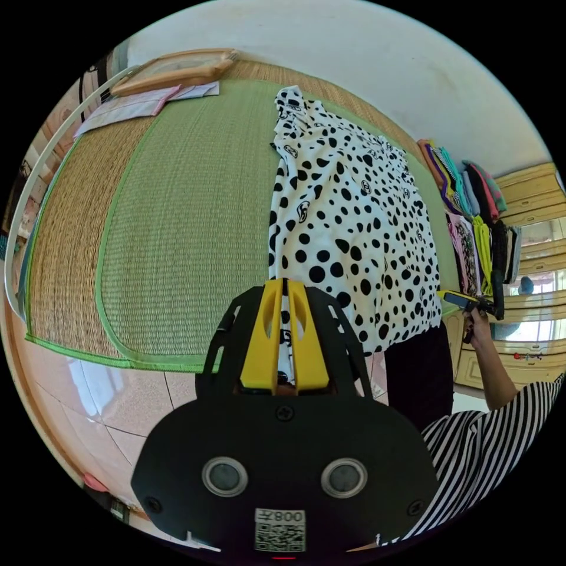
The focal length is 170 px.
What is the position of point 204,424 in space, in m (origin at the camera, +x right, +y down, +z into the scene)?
(-0.028, 0.047, 0.042)

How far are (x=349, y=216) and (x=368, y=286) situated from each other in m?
0.15

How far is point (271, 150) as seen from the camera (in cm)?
27.3

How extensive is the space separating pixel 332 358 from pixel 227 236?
226 mm

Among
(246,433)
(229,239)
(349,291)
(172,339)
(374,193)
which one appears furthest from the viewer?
(374,193)

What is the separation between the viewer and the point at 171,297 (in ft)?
0.65

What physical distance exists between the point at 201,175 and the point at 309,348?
0.31m

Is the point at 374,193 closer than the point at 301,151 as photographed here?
No

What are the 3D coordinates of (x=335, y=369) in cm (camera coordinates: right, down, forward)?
(2.2, 3.5, 6.5)

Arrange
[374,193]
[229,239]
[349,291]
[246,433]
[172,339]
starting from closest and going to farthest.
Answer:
1. [246,433]
2. [172,339]
3. [229,239]
4. [349,291]
5. [374,193]

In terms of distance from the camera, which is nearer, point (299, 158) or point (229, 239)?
point (229, 239)

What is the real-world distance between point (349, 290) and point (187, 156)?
1.293 ft

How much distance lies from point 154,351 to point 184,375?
0.72 metres

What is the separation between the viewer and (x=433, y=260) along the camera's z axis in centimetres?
44.2

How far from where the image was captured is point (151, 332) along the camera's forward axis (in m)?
0.18

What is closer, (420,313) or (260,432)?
(260,432)

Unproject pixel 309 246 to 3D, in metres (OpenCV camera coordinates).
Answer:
(0.041, -0.073, 0.280)

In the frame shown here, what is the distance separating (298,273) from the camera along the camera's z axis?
26.5cm

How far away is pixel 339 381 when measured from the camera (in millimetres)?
61

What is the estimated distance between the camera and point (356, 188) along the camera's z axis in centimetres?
33.4

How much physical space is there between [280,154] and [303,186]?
0.09 metres

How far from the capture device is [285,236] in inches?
10.01

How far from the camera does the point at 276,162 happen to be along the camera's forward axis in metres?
0.28
